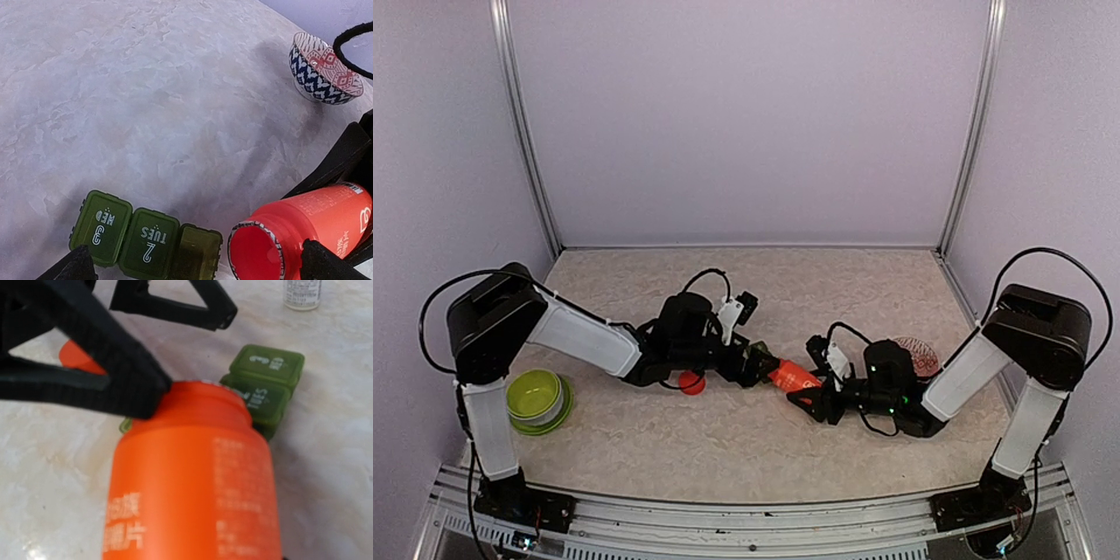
Is the red bottle at (298, 238) more distant from the camera than 7.4 centimeters? Return JSON. -> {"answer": true}
what depth is the point at (307, 190) at
Measure in centimeters. Return JSON. -> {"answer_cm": 14.3}
From the camera's viewpoint, is the point at (83, 117) closer in than the point at (242, 90)? Return JSON. -> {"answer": true}
Which is nearer to us in this shot, the point at (269, 51) or the point at (348, 213)? Return JSON. -> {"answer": "point at (348, 213)"}
How far would I have to move to get from the containers at (145, 238) to the red bottle at (298, 238) in a straight line? Measure in centimeters. Return JSON. -> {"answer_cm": 8.2}
How much distance separates the camera from the containers at (145, 238)? Measure in centimeters. Return JSON. -> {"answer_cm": 13.1}
I'd like to know the distance between the point at (39, 205) and the point at (242, 90). Measure in centimeters. Return JSON. -> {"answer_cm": 22.8}
the camera and the point at (39, 205) less than 6 centimeters apart? Return JSON. -> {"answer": false}
